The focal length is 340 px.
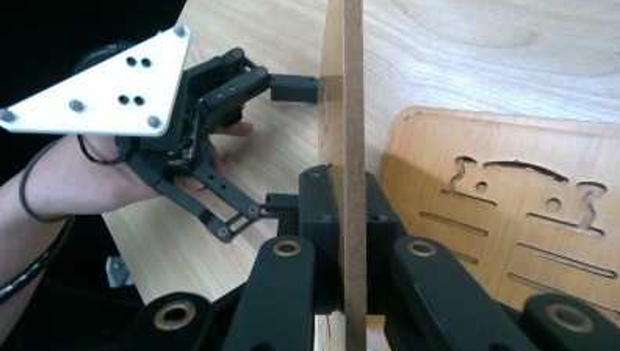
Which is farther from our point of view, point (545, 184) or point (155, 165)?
point (155, 165)

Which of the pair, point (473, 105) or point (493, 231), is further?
point (473, 105)

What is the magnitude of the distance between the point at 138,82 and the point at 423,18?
177mm

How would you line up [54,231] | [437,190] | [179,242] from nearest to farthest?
1. [437,190]
2. [54,231]
3. [179,242]

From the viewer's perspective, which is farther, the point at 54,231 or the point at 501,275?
the point at 54,231

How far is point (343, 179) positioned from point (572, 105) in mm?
153

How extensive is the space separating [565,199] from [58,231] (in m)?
0.34

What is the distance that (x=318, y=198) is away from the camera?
0.09 m

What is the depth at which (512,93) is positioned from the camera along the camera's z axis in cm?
18.1

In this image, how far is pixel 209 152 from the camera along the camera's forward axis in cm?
22.1

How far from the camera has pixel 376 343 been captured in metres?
0.20

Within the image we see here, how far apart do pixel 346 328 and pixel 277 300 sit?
1.8 centimetres

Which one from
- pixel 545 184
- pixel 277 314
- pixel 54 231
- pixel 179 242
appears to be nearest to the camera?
pixel 277 314

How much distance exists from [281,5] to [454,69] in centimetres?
18.2

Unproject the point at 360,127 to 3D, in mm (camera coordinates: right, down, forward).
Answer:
(11, -11, 75)

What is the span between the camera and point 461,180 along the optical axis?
0.18 metres

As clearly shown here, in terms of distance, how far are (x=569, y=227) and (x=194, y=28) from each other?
400mm

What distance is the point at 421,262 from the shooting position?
69mm

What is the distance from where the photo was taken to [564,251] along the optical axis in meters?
0.15

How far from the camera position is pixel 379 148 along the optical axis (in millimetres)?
222

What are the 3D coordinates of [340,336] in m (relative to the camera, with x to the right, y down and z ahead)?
(0.007, 0.035, 0.074)

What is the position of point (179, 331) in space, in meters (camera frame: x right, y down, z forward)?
(-0.021, 0.025, 0.053)

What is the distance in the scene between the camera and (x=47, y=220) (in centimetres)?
24.8
